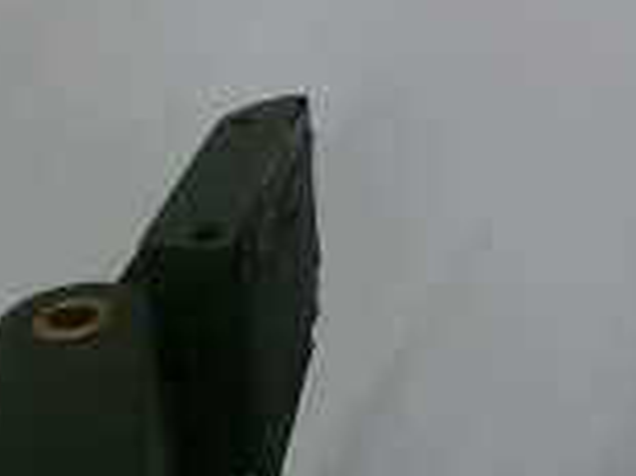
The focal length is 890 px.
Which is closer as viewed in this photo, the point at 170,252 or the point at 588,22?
the point at 170,252

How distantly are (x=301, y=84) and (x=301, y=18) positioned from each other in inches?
0.66

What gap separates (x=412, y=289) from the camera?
18.0cm

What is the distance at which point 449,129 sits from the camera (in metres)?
0.192

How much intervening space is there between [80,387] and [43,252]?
11.5 cm

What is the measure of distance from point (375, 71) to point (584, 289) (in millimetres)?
66

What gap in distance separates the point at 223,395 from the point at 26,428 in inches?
0.80

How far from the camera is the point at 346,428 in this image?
171 mm

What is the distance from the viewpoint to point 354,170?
18.8 cm

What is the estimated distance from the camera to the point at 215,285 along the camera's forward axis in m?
0.081

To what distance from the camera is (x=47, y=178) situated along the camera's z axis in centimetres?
18.6

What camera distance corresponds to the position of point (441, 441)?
0.560ft

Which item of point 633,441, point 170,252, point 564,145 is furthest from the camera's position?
point 564,145

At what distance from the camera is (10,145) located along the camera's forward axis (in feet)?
0.618

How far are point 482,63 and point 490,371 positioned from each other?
7.0 centimetres

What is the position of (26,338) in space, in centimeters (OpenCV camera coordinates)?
(-2.4, 0.8, 7.8)

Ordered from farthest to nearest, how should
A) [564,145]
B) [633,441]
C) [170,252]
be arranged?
[564,145], [633,441], [170,252]

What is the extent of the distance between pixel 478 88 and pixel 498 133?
1.2cm

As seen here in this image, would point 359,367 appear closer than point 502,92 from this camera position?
Yes

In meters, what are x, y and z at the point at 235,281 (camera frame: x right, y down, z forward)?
(-0.007, 0.004, 0.081)

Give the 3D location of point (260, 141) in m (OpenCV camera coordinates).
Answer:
(-0.006, -0.011, 0.101)

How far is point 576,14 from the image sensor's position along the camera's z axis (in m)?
0.202
